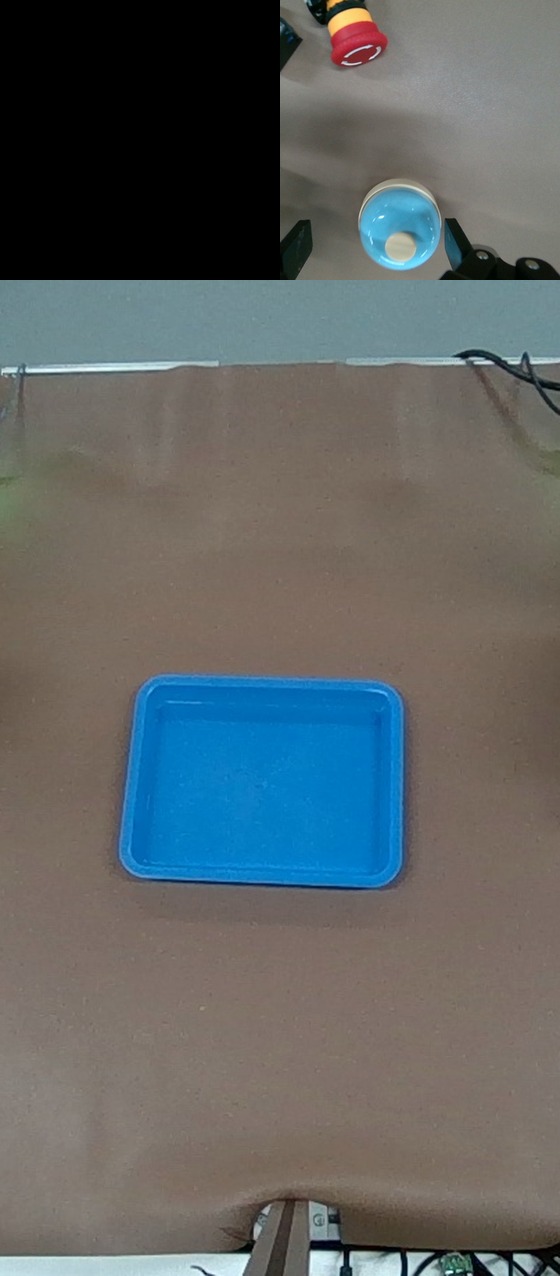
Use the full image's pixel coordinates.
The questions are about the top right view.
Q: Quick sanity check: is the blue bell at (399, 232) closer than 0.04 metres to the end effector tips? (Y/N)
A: Y
